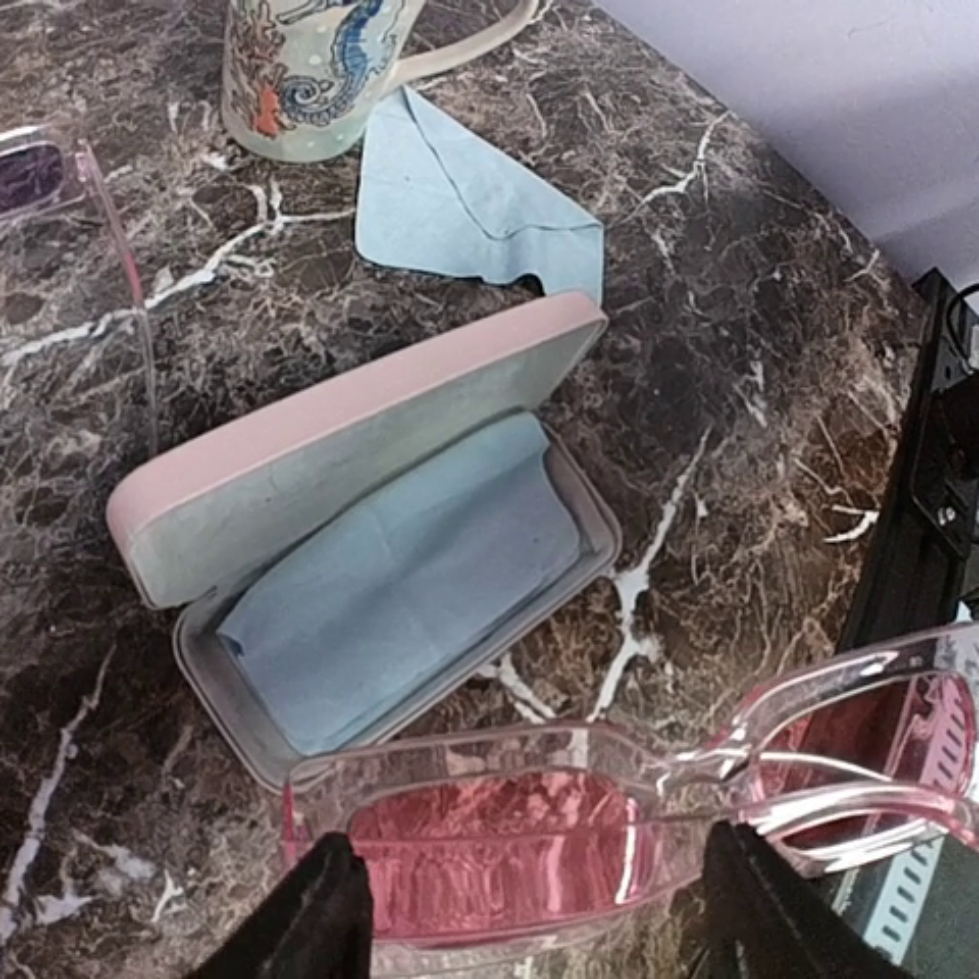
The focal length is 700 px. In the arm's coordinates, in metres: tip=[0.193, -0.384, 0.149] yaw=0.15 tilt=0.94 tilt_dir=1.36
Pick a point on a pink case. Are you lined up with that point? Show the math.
Pink case: pixel (211, 510)
Where the gripper would land if lowered vertically: (504, 857)
Gap right in the picture ≈ -0.054 m
Gap up in the picture ≈ 0.073 m
Picture right, in the arm's axes = (cos(yaw), sin(yaw)) = (cos(0.15), sin(0.15)) = (0.989, 0.149)
Picture up, in the arm's axes = (-sin(yaw), cos(yaw)) = (-0.149, 0.989)
Move = gap right × picture right + gap up × picture up = -0.054 × (0.989, 0.149) + 0.073 × (-0.149, 0.989) = (-0.064, 0.064) m
New position = tip + move = (0.193, -0.384) + (-0.064, 0.064) = (0.129, -0.320) m
Length of the move = √((-0.064)² + 0.064²) = 0.091 m
Lined up (within 0.02 m)? 0.091 ≥ 0.02, so no
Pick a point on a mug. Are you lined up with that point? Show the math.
Mug: pixel (311, 66)
Where the gripper would land if lowered vertically: (504, 857)
Gap right in the picture ≈ -0.063 m
Gap up in the picture ≈ 0.270 m
Picture right, in the arm's axes = (cos(yaw), sin(yaw)) = (cos(0.15), sin(0.15)) = (0.989, 0.149)
Picture up, in the arm's axes = (-sin(yaw), cos(yaw)) = (-0.149, 0.989)
Move = gap right × picture right + gap up × picture up = -0.063 × (0.989, 0.149) + 0.270 × (-0.149, 0.989) = (-0.103, 0.258) m
New position = tip + move = (0.193, -0.384) + (-0.103, 0.258) = (0.090, -0.126) m
Length of the move = √((-0.103)² + 0.258²) = 0.278 m
Lined up (within 0.02 m)? 0.278 ≥ 0.02, so no
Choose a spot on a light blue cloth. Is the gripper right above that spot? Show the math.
Light blue cloth: pixel (455, 209)
Where the gripper would land if lowered vertically: (504, 857)
Gap right in the picture ≈ 0.022 m (measured in the arm's xy plane; from this camera angle, the point appears left of the landing spot)
Gap up in the picture ≈ 0.273 m
Picture right, in the arm's axes = (cos(yaw), sin(yaw)) = (cos(0.15), sin(0.15)) = (0.989, 0.149)
Picture up, in the arm's axes = (-sin(yaw), cos(yaw)) = (-0.149, 0.989)
Move = gap right × picture right + gap up × picture up = 0.022 × (0.989, 0.149) + 0.273 × (-0.149, 0.989) = (-0.019, 0.273) m
New position = tip + move = (0.193, -0.384) + (-0.019, 0.273) = (0.174, -0.111) m
Length of the move = √((-0.019)² + 0.273²) = 0.274 m
Lined up (within 0.02 m)? 0.274 ≥ 0.02, so no
